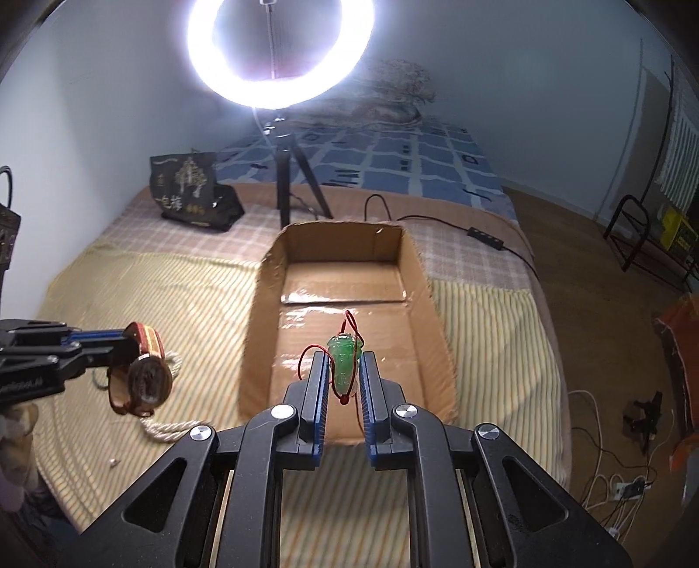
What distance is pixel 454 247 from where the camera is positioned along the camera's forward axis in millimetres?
416

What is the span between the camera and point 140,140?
1.700ft

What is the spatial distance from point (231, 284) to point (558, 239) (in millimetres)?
1477

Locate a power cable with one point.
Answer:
[437, 219]

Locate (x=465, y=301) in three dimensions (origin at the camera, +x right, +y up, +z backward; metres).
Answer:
(0.162, -0.015, -0.331)

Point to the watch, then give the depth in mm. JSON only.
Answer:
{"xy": [147, 380], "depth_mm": 110}

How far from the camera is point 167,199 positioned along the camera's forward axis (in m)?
0.45

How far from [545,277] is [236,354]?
112.2 cm

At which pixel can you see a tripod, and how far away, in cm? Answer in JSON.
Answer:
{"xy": [283, 182], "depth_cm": 37.9}

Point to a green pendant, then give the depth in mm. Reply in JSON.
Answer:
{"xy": [344, 358], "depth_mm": 124}

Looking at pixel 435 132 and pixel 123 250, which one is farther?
pixel 435 132

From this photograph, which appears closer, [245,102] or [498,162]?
[245,102]

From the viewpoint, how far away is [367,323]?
31.0 cm

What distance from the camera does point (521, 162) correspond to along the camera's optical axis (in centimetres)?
124.3

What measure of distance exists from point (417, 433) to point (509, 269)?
0.41 metres

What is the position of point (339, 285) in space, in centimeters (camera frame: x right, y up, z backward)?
(-0.5, 0.6, -34.6)

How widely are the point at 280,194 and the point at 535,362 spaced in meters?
0.43

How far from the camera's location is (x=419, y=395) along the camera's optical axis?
24.7cm

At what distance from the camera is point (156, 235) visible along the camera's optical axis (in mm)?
452

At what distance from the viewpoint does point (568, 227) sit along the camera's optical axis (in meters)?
1.14

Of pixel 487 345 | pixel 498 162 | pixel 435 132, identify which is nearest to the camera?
pixel 487 345
